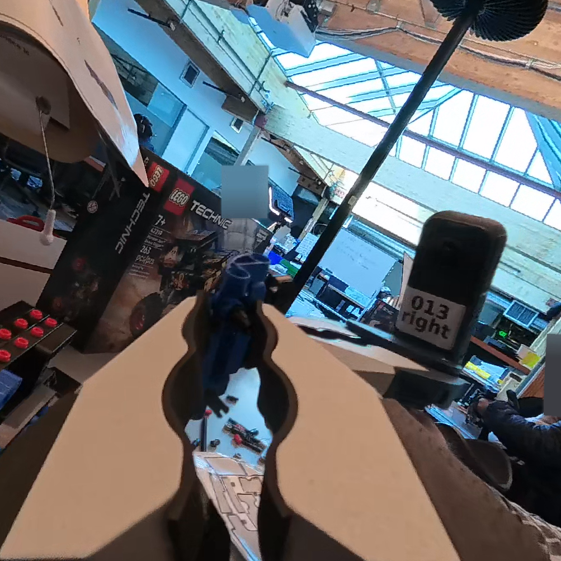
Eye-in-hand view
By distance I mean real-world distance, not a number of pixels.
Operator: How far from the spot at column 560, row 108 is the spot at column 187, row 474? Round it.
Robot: 478 cm
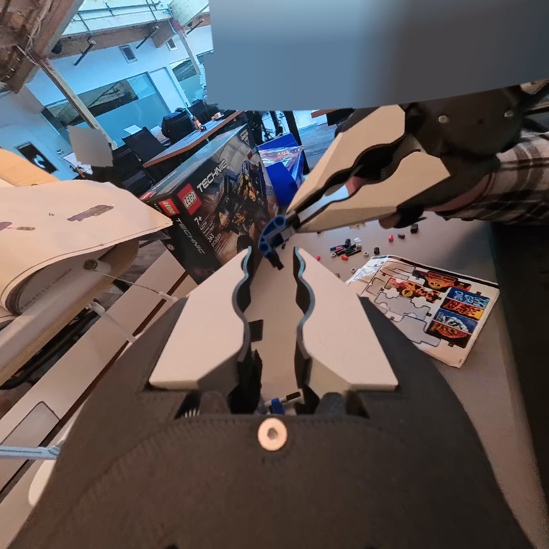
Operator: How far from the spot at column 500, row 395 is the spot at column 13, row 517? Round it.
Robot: 52 cm
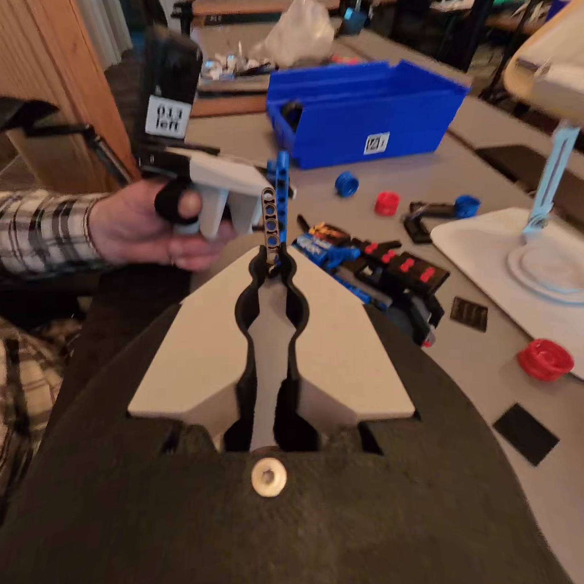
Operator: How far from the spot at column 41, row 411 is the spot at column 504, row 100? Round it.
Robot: 328 cm
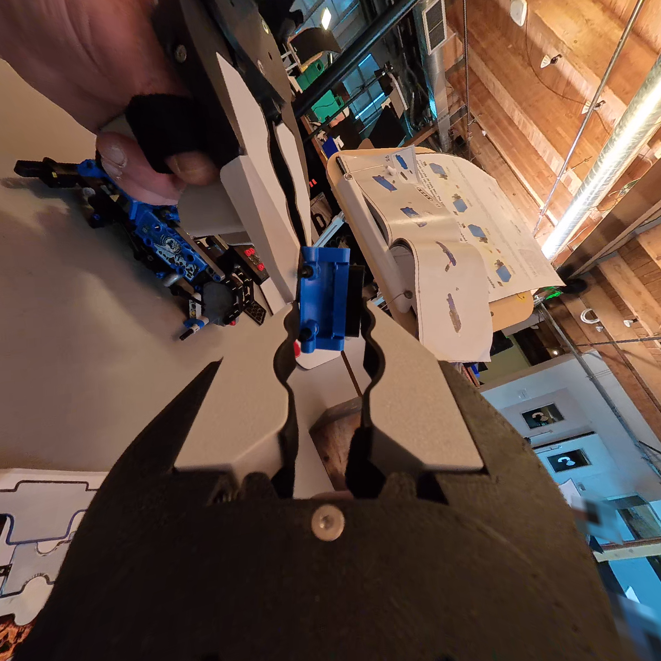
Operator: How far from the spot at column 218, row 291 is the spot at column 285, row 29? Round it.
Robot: 438 cm
